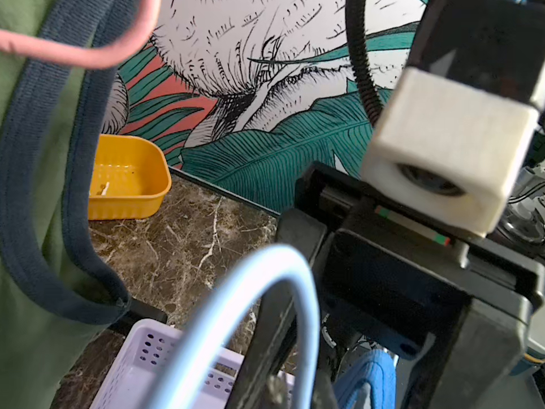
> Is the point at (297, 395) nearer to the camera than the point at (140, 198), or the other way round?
point at (297, 395)
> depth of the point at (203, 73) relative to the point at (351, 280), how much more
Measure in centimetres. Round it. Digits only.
64
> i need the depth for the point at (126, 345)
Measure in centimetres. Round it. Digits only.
46
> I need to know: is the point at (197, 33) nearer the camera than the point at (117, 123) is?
Yep.
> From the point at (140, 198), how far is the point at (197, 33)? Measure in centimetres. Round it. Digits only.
32
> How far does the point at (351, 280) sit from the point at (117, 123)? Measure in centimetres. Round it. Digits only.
85
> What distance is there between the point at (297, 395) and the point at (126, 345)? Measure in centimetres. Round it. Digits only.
43
